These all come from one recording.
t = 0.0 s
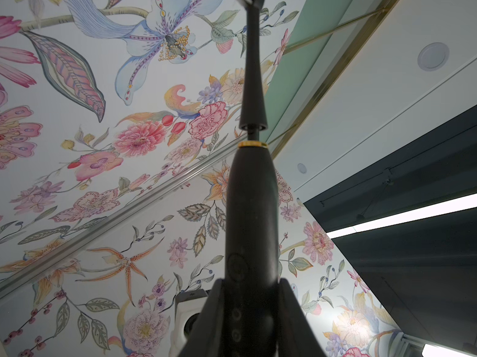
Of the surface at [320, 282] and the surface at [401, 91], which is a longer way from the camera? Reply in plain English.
Comparing how far the surface at [320, 282] and the surface at [401, 91] are from the camera, the farther is the surface at [401, 91].

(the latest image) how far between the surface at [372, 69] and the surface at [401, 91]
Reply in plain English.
Between the surface at [372, 69] and the surface at [401, 91], the distance is 0.242 meters.

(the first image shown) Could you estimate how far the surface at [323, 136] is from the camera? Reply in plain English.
The scene depth at the surface at [323, 136] is 2.062 meters.

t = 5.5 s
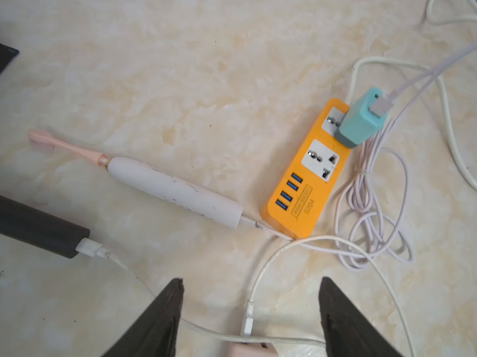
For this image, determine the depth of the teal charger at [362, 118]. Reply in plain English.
The camera is separated from the teal charger at [362, 118] by 0.180 meters.

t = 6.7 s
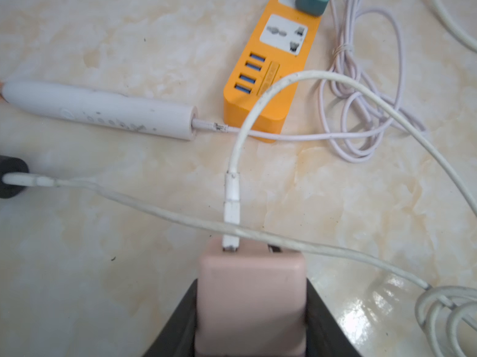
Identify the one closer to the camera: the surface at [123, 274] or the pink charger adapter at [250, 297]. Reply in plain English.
Checking the surface at [123, 274] against the pink charger adapter at [250, 297], the one with less depth is the pink charger adapter at [250, 297].

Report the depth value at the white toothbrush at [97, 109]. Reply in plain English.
Relative to the camera, the white toothbrush at [97, 109] sits at a depth of 0.146 meters.

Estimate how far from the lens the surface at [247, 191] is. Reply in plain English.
The distance from the camera to the surface at [247, 191] is 0.153 meters.

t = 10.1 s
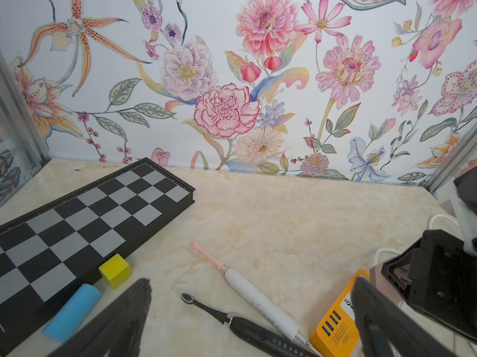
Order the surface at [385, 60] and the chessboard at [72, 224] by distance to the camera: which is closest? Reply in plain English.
When the surface at [385, 60] and the chessboard at [72, 224] are compared by distance to the camera, the closer is the chessboard at [72, 224].

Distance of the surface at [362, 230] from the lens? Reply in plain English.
The photo places the surface at [362, 230] at a depth of 0.484 meters.

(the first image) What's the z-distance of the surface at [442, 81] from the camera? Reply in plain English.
Relative to the camera, the surface at [442, 81] sits at a depth of 1.113 meters.

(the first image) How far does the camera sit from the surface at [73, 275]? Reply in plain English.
From the lens, the surface at [73, 275] is about 0.673 meters away.

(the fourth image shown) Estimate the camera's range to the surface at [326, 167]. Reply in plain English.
The distance from the camera to the surface at [326, 167] is 0.635 meters.

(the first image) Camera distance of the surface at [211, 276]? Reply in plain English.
The camera sees the surface at [211, 276] at a depth of 0.751 meters.

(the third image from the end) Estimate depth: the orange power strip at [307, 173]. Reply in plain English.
The camera sees the orange power strip at [307, 173] at a depth of 0.206 meters.

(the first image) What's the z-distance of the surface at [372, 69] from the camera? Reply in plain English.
The distance from the camera to the surface at [372, 69] is 1.380 meters.

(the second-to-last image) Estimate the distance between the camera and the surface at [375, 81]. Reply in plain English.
The surface at [375, 81] appears at a camera distance of 0.189 meters.

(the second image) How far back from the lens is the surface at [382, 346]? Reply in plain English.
The camera's distance to the surface at [382, 346] comes out to 0.058 meters.

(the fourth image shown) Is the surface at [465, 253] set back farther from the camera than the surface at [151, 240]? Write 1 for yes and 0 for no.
0

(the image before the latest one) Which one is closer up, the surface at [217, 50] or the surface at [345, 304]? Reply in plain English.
Comparing how far the surface at [217, 50] and the surface at [345, 304] are from the camera, the nearer is the surface at [345, 304].

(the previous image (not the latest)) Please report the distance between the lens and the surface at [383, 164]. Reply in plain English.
The camera is separated from the surface at [383, 164] by 0.163 meters.

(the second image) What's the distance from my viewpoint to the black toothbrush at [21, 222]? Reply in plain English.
The range from the camera to the black toothbrush at [21, 222] is 0.178 meters.

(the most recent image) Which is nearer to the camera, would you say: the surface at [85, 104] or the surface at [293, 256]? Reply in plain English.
The surface at [85, 104] and the surface at [293, 256] differ in depth, and the closer of them is the surface at [293, 256].

